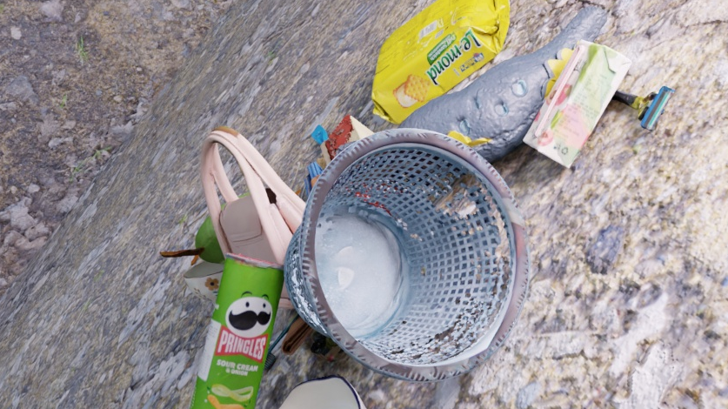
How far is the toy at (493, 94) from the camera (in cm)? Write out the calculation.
Opposite edges: (402, 127), (601, 6)
Actual span ≈ 26.3 cm
Span in the image = √((601 - 402)² + (127 - 6)²) = 233 px
Focal length ≈ 800 px
Distance = focal length × actual span / span in the image = 800 × 26.3 / 233 = 90.3 cm
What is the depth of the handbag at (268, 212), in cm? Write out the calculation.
Opposite edges: (201, 156), (286, 250)
Actual span ≈ 15.7 cm
Span in the image = √((286 - 201)² + (250 - 156)²) = 127 px
Distance = focal length × actual span / span in the image = 800 × 15.7 / 127 = 98.9 cm
